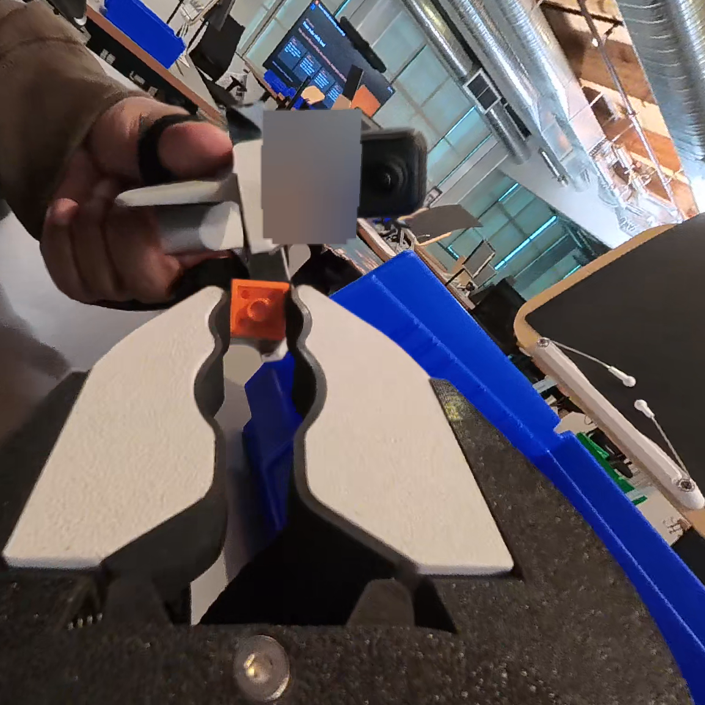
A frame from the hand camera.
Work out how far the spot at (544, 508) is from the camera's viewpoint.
~0.080 m.
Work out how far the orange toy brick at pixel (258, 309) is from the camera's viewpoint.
~0.133 m.
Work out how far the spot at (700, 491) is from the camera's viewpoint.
~0.509 m.
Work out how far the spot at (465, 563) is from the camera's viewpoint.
~0.070 m.
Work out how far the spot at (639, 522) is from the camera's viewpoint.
~0.421 m.
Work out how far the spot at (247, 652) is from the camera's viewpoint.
~0.052 m.
